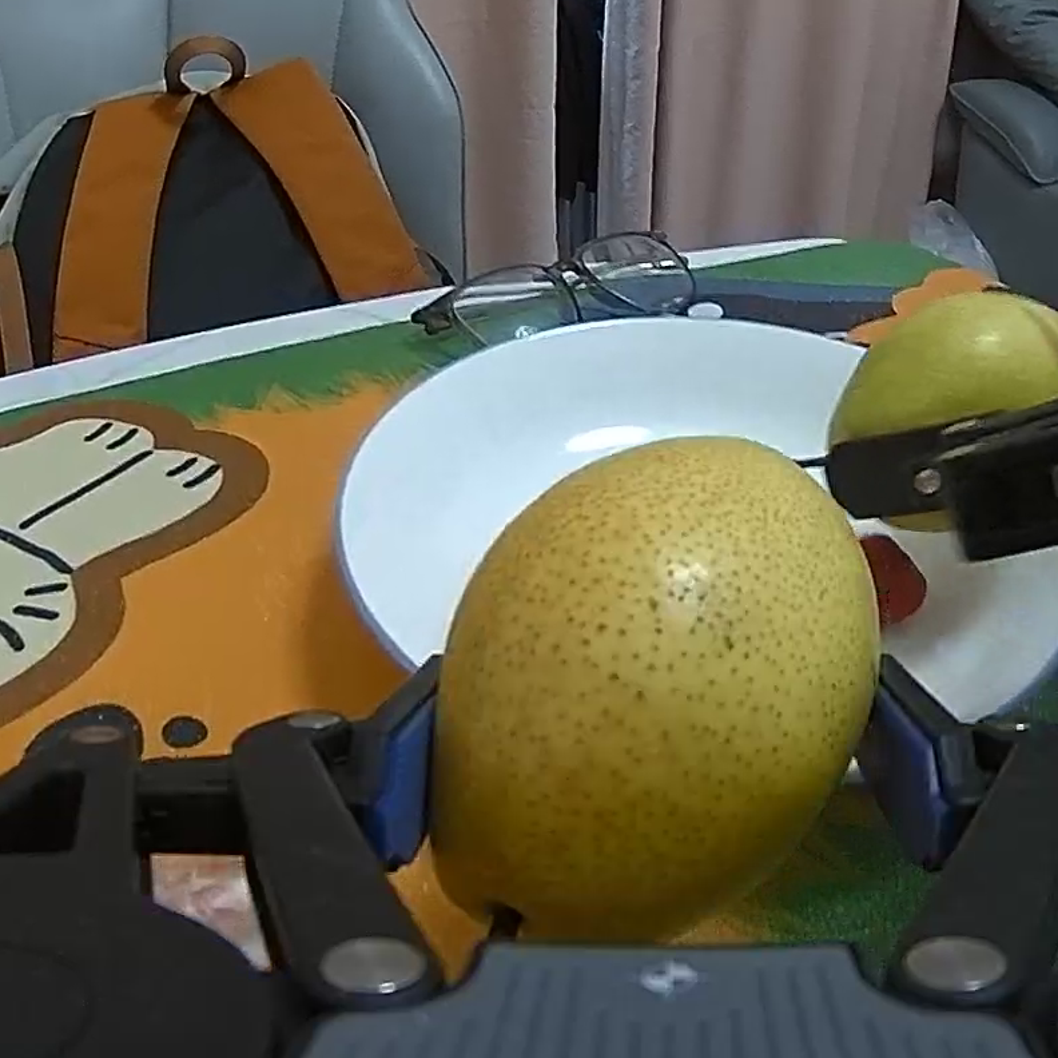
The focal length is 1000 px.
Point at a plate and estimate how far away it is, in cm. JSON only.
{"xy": [501, 424], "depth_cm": 31.1}
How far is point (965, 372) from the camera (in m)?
0.227
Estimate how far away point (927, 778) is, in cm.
10.1
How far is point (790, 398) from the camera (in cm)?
33.8
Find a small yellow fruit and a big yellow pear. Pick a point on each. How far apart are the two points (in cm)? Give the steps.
Small yellow fruit: pixel (983, 351), depth ≈ 22.9 cm
Big yellow pear: pixel (657, 677), depth ≈ 10.8 cm
Difference in the image plane ≈ 9.0 cm
Depth difference = 22.9 - 10.8 = 12.1 cm
Straight-line distance = √(difference in the image plane² + depth difference²) = √(9.0² + 12.1²) = 15.1 cm
